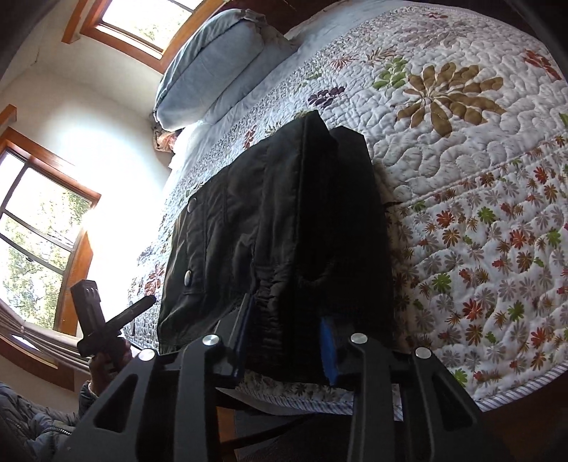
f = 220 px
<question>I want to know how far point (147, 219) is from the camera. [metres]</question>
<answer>approximately 1.76 m</answer>
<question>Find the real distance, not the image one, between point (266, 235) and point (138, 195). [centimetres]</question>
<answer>approximately 217 cm</answer>
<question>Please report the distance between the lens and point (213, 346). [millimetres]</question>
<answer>approximately 71 mm</answer>
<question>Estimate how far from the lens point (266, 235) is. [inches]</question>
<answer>approximately 5 in</answer>
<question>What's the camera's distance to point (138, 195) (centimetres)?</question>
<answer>approximately 173 cm</answer>
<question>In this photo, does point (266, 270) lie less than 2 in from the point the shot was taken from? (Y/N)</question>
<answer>N</answer>
